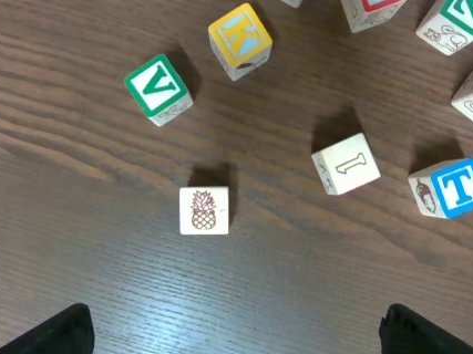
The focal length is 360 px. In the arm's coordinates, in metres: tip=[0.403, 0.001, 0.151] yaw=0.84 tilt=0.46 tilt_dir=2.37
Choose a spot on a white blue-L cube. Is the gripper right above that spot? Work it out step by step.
White blue-L cube: at (449, 189)
Where the gripper would land: (227, 247)
Error right in the image ≈ 0.138 m
Error up in the image ≈ 0.041 m
Image right, in the arm's axes = (cos(yaw), sin(yaw)) = (cos(0.84), sin(0.84)) = (0.667, 0.745)
Image up, in the arm's axes = (-sin(yaw), cos(yaw)) = (-0.745, 0.667)
Move = error right × image right + error up × image up = 0.138 × (0.667, 0.745) + 0.041 × (-0.745, 0.667) = (0.062, 0.130) m
New position = tip + move = (0.403, 0.001) + (0.062, 0.130) = (0.465, 0.131) m
Distance to move = √(0.062² + 0.130²) = 0.144 m
Lined up (within 0.02 m)? 0.144 ≥ 0.02, so no
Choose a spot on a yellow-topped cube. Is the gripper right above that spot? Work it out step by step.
Yellow-topped cube: at (239, 39)
Where the gripper would land: (227, 247)
Error right in the image ≈ 0.006 m
Error up in the image ≈ 0.133 m
Image right, in the arm's axes = (cos(yaw), sin(yaw)) = (cos(0.84), sin(0.84)) = (0.667, 0.745)
Image up, in the arm's axes = (-sin(yaw), cos(yaw)) = (-0.745, 0.667)
Move = error right × image right + error up × image up = 0.006 × (0.667, 0.745) + 0.133 × (-0.745, 0.667) = (-0.095, 0.093) m
New position = tip + move = (0.403, 0.001) + (-0.095, 0.093) = (0.308, 0.094) m
Distance to move = √((-0.095)² + 0.093²) = 0.133 m
Lined up (within 0.02 m)? 0.133 ≥ 0.02, so no
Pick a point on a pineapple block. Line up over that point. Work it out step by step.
Pineapple block: at (203, 199)
Where the gripper would land: (227, 247)
Error right in the image ≈ -0.017 m
Error up in the image ≈ 0.033 m
Image right, in the arm's axes = (cos(yaw), sin(yaw)) = (cos(0.84), sin(0.84)) = (0.667, 0.745)
Image up, in the arm's axes = (-sin(yaw), cos(yaw)) = (-0.745, 0.667)
Move = error right × image right + error up × image up = -0.017 × (0.667, 0.745) + 0.033 × (-0.745, 0.667) = (-0.036, 0.009) m
New position = tip + move = (0.403, 0.001) + (-0.036, 0.009) = (0.367, 0.010) m
Distance to move = √((-0.036)² + 0.009²) = 0.037 m
Lined up to begin with (within 0.02 m)? 0.037 ≥ 0.02, so no
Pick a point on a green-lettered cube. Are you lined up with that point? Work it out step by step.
Green-lettered cube: at (156, 86)
Where the gripper would land: (227, 247)
Error right in the image ≈ -0.045 m
Error up in the image ≈ 0.103 m
Image right, in the arm's axes = (cos(yaw), sin(yaw)) = (cos(0.84), sin(0.84)) = (0.667, 0.745)
Image up, in the arm's axes = (-sin(yaw), cos(yaw)) = (-0.745, 0.667)
Move = error right × image right + error up × image up = -0.045 × (0.667, 0.745) + 0.103 × (-0.745, 0.667) = (-0.107, 0.035) m
New position = tip + move = (0.403, 0.001) + (-0.107, 0.035) = (0.296, 0.036) m
Distance to move = √((-0.107)² + 0.035²) = 0.113 m
Lined up (within 0.02 m)? 0.113 ≥ 0.02, so no
